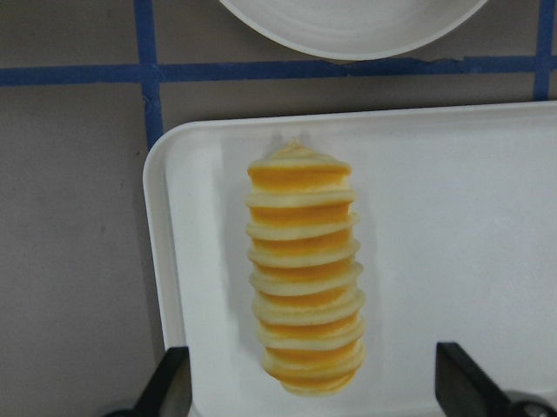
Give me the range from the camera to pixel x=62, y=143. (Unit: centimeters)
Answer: 23.7 centimeters, roughly.
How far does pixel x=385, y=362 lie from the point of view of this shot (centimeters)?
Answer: That's 28.4 centimeters.
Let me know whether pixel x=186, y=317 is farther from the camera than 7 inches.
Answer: yes
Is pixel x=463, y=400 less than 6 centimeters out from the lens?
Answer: no
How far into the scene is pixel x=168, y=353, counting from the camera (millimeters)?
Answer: The depth is 140 millimeters.
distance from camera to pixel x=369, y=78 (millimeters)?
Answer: Looks like 242 millimeters.
